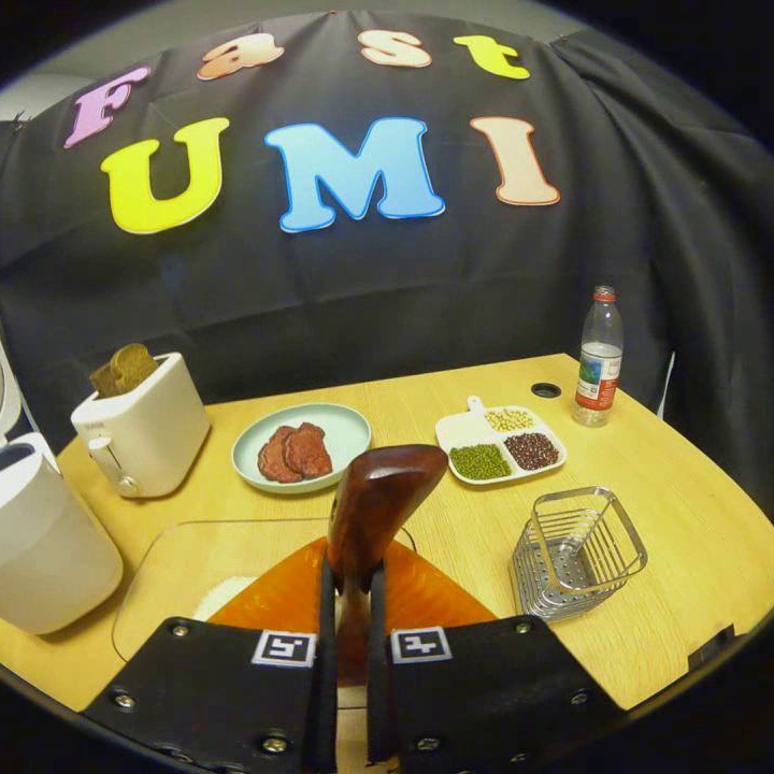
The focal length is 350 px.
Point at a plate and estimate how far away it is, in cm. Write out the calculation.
Position in the image: (333, 417)
Endpoints: (233, 458), (371, 438)
Apparent size = sqrt((371 - 233)^2 + (458 - 438)^2) = 139 px
True size ≈ 21.3 cm
Depth = focal length * true size / apparent size = 350 * 21.3 / 139 = 53.6 cm
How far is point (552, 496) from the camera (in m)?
0.228
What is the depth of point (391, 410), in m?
0.596
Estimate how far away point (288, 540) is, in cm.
35.6
